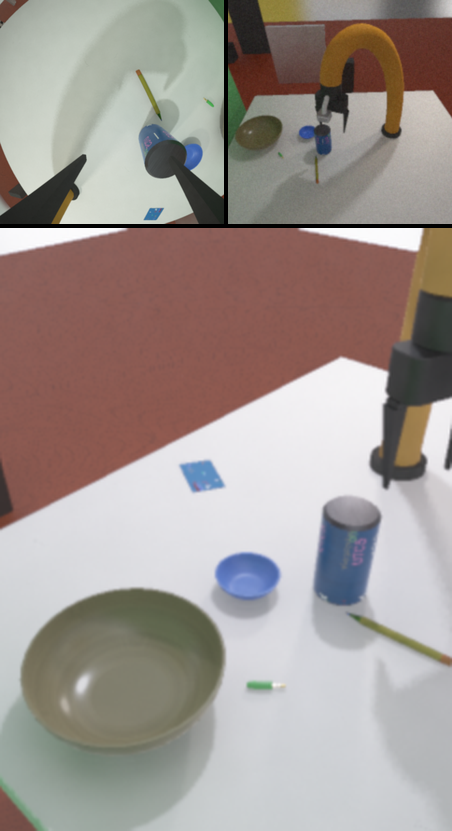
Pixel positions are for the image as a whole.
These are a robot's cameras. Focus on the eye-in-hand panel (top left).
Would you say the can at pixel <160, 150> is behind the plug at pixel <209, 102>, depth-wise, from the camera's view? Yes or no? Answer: No
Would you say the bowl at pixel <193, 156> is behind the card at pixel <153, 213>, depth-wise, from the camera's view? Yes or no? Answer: No
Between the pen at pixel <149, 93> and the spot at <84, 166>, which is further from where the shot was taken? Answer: My answer is the spot at <84, 166>.
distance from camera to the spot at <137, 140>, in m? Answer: The depth is 0.265 m.
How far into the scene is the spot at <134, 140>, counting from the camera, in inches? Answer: It's roughly 10.5 in from the lens.
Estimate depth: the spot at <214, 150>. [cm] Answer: It's 23.5 cm away.
